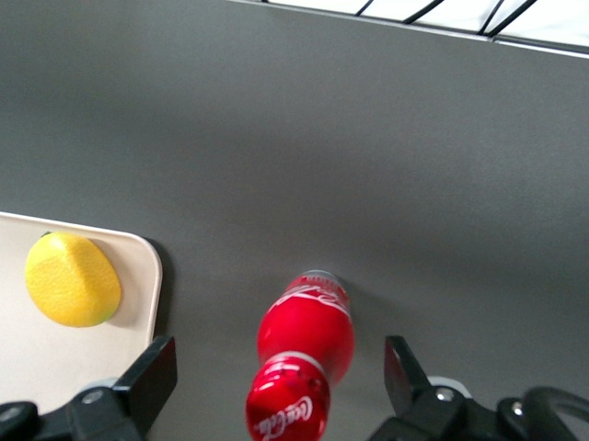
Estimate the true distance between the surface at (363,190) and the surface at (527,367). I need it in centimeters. Measured point to point, the surface at (363,190) and the surface at (527,367) are 19.2 centimetres apart.
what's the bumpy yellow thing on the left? it's a lemon.
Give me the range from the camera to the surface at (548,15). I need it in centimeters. The surface at (548,15) has a depth from the camera of 28.8 centimetres.
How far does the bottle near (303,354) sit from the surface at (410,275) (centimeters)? Going straight from the surface at (410,275) to the bottle near (303,354) covers 18.1 centimetres.
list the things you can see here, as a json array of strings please ["lemon", "tray", "coke bottle", "gripper fingers", "black wire rack", "grey surface"]
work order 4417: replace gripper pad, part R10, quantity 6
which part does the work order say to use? it says to use part R10.
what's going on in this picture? a robot gripper is over a grey surface with a red coca-cola bottle lying on it and a lemon on a pale tray to the left.
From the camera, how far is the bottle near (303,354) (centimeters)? The camera is separated from the bottle near (303,354) by 13.2 centimetres.
